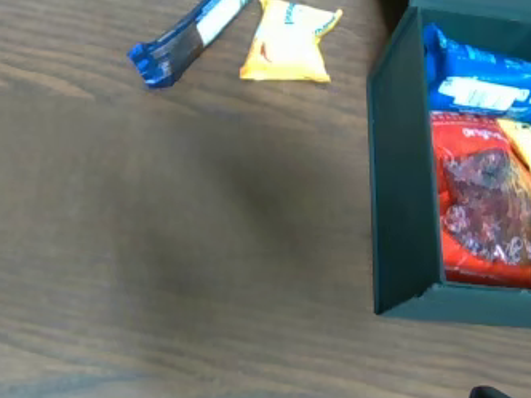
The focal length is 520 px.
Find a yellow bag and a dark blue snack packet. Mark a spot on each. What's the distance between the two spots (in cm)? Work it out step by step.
Yellow bag: pixel (285, 59), depth ≈ 36.5 cm
Dark blue snack packet: pixel (160, 56), depth ≈ 35.4 cm
Difference across the image ≈ 8.6 cm
Depth difference = 36.5 - 35.4 = 1.1 cm
Straight-line distance = √(difference across the image² + depth difference²) = √(8.6² + 1.1²) = 8.7 cm
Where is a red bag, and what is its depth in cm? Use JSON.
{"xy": [491, 227], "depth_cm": 31.2}
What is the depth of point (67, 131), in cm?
35.6
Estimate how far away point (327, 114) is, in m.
0.379
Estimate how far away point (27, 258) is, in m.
0.324
